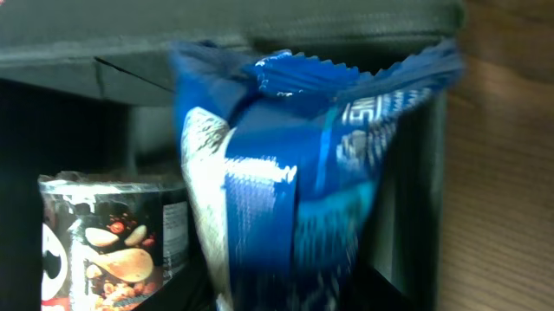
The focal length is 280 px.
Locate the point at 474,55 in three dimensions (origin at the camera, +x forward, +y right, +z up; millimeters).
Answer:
(139, 98, 49)

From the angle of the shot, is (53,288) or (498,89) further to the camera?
(498,89)

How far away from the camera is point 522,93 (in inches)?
5.24

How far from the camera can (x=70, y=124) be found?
6.07 inches

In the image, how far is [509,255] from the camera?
0.437ft

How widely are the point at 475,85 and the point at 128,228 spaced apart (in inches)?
6.67

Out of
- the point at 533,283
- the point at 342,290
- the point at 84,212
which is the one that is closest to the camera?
the point at 342,290

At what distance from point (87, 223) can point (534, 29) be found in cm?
21.1

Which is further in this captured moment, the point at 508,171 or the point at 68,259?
the point at 508,171

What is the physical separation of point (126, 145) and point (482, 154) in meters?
0.20

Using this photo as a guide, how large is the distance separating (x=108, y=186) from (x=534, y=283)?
189 mm

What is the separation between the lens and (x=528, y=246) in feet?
0.43

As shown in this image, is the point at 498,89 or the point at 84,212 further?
the point at 498,89

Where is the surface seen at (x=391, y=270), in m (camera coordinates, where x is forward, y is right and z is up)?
(0.145, 0.059, -0.060)

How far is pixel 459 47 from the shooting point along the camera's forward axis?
0.462 ft

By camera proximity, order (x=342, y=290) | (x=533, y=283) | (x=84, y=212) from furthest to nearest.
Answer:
(x=533, y=283) > (x=84, y=212) > (x=342, y=290)

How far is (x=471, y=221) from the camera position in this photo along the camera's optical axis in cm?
13.8

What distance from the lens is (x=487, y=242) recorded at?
5.34 inches

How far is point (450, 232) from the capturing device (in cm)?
14.0

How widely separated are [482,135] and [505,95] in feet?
0.07

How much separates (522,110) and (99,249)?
7.59 inches

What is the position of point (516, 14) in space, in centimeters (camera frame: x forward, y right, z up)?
(13.5, 11.4, 6.8)

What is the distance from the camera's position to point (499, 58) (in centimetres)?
13.6
